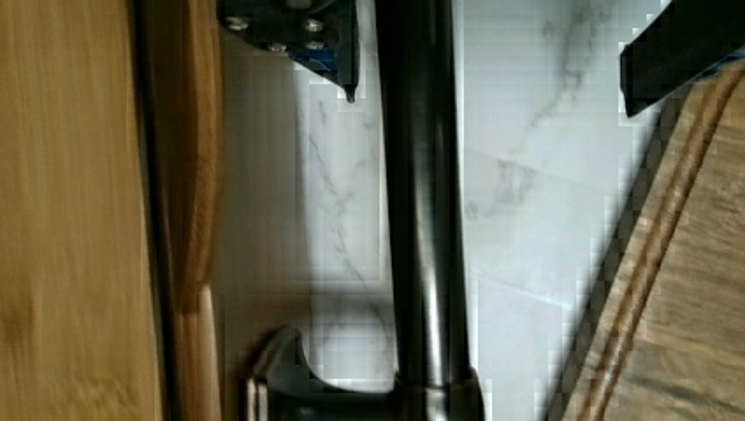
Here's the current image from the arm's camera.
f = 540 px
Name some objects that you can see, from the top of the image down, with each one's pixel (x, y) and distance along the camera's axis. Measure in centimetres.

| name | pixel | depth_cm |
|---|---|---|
| black metal pole | [415, 37] | 14.5 |
| light wooden panel | [78, 332] | 11.4 |
| light wooden panel | [668, 342] | 21.1 |

